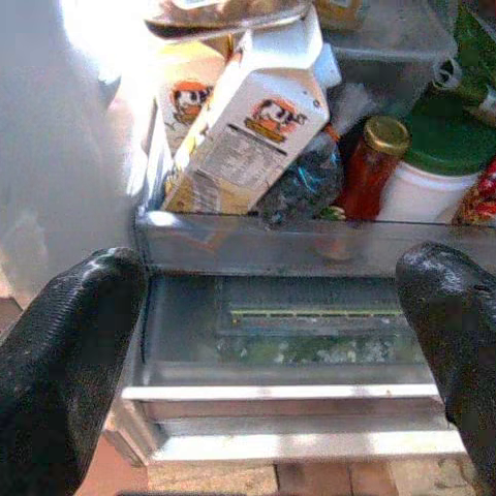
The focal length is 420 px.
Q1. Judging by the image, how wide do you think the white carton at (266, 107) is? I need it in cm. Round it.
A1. It measures about 8 centimetres.

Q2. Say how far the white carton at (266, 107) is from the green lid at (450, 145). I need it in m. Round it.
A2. 0.17 metres or so.

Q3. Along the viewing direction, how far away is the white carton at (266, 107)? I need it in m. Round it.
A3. The camera is 0.29 metres from the white carton at (266, 107).

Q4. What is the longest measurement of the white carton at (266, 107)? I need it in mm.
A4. Roughly 171 millimetres.

